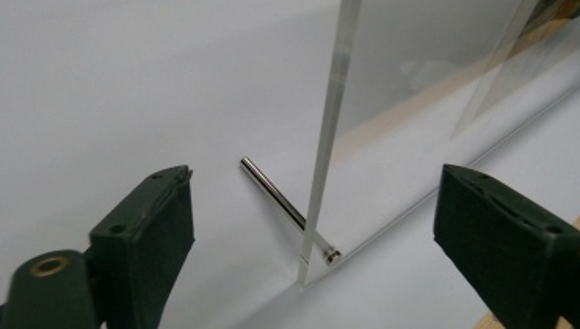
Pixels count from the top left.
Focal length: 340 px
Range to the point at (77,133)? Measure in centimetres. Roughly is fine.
17 centimetres, roughly.

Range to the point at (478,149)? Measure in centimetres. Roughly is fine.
21 centimetres, roughly.

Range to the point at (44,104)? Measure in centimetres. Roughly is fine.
18 centimetres, roughly.

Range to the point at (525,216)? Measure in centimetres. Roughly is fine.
7 centimetres, roughly.

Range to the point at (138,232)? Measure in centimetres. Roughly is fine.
6 centimetres, roughly.

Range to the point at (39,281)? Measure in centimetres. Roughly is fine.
6 centimetres, roughly.

